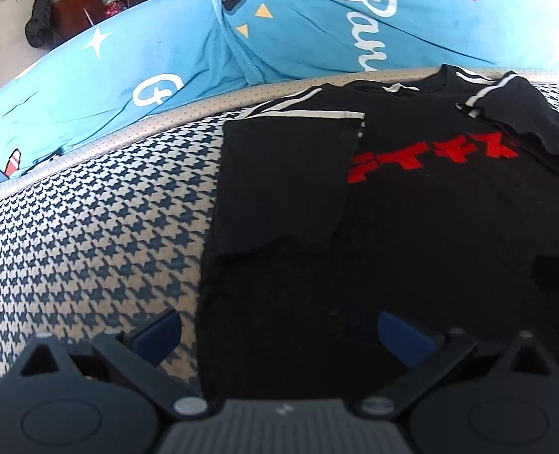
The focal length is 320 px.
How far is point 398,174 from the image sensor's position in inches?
8.79

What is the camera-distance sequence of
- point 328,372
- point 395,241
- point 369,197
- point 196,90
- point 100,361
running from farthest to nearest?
point 196,90 → point 369,197 → point 395,241 → point 328,372 → point 100,361

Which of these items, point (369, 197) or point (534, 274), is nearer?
point (534, 274)

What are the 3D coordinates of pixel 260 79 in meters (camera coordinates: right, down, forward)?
(-0.024, -0.184, 0.365)

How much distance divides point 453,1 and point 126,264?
0.492 metres

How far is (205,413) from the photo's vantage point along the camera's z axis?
56 mm

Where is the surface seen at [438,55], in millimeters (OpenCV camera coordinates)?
(210, -230, 339)

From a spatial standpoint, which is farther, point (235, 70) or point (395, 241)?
point (235, 70)

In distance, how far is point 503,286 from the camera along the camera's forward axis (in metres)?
0.147

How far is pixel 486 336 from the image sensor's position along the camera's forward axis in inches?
5.19

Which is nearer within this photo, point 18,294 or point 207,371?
point 207,371

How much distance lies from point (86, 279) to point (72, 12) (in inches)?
62.26

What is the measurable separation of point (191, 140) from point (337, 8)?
241 millimetres

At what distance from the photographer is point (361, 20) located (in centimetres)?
32.6

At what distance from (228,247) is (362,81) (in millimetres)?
239

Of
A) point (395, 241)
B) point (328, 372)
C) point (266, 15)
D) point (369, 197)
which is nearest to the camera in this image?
point (328, 372)

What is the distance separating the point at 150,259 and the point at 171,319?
4.79 inches

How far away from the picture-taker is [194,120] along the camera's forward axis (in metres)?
0.373

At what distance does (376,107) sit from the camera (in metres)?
0.280

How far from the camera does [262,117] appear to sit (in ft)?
0.948

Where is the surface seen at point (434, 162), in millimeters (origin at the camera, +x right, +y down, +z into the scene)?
(121, -51, 223)

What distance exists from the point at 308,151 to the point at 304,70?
16.9 centimetres

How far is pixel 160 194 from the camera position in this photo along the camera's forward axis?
27.7cm
